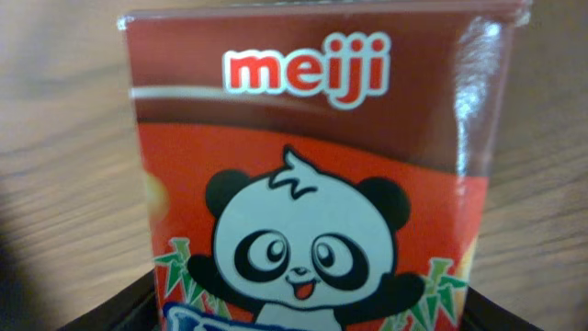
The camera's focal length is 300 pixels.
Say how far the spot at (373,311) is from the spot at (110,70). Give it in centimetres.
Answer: 17.1 centimetres
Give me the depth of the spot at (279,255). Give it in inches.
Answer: 2.1 inches
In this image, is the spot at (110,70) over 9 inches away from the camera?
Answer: No
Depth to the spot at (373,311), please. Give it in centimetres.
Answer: 5.4 centimetres
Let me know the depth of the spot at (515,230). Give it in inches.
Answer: 4.9 inches
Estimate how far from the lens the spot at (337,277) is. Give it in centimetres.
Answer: 5.4 centimetres
